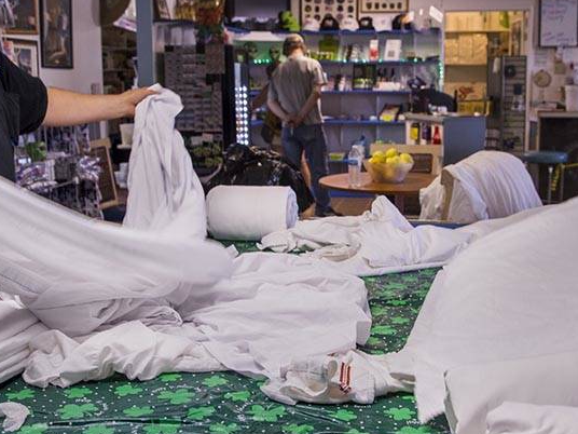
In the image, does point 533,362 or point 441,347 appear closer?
point 533,362

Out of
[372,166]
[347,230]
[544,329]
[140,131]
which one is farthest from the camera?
[372,166]

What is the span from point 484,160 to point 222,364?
267 centimetres

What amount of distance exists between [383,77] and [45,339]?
8.73m

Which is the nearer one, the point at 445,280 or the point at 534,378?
the point at 534,378

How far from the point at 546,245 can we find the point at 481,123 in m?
5.29

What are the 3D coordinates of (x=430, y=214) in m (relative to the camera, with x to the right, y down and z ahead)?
(0.76, -0.01, 4.52)

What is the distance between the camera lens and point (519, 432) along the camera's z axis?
1.09 meters

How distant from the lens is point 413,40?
34.4ft

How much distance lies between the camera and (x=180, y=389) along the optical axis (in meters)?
2.10

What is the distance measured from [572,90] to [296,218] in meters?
5.78

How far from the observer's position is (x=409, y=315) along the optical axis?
2.77m

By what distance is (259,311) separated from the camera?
249cm

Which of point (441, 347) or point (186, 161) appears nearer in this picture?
point (441, 347)

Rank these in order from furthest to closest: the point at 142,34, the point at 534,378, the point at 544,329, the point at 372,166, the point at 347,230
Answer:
the point at 142,34, the point at 372,166, the point at 347,230, the point at 544,329, the point at 534,378

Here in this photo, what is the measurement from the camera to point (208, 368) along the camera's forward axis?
2.22m

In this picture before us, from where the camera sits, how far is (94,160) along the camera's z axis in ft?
20.1

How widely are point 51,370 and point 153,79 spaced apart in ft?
20.3

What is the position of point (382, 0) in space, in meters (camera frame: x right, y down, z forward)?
(1.26, -2.90, 11.49)

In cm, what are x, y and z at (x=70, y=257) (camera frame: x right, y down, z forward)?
(-59, 11, 231)

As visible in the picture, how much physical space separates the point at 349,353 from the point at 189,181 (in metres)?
1.14

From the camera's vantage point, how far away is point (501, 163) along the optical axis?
14.8ft

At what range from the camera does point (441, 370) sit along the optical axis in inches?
77.7
